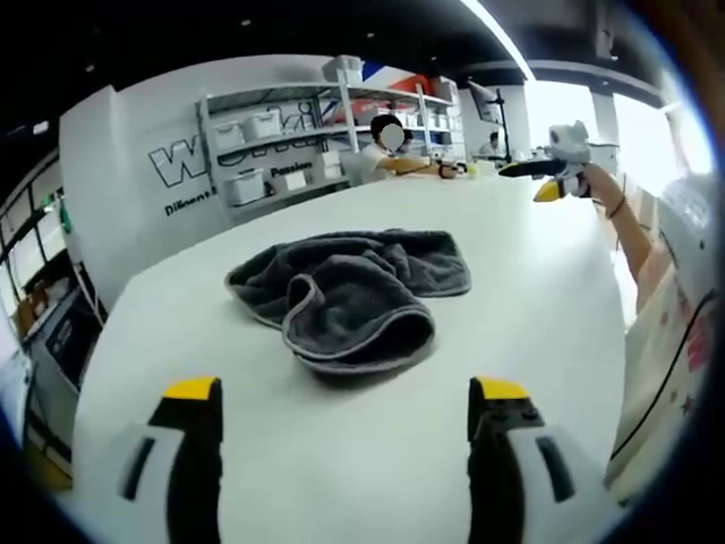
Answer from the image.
So how far away from us is the point at x=211, y=422 in this picture?
(a) 18 centimeters
(b) 11 centimeters
(c) 30 centimeters
(d) 7 centimeters
Answer: d
The point at x=351, y=362 — depth?
(a) 42 centimeters
(b) 22 centimeters
(c) 6 centimeters
(d) 11 centimeters
Answer: b
Could you tell me how far apart the point at x=230, y=341 and the point at x=308, y=92 really are?
(a) 839 centimeters
(b) 287 centimeters
(c) 491 centimeters
Answer: b
Guess how far the point at x=471, y=349 is from the lens.
(a) 73 centimeters
(b) 133 centimeters
(c) 40 centimeters
(d) 22 centimeters
Answer: d
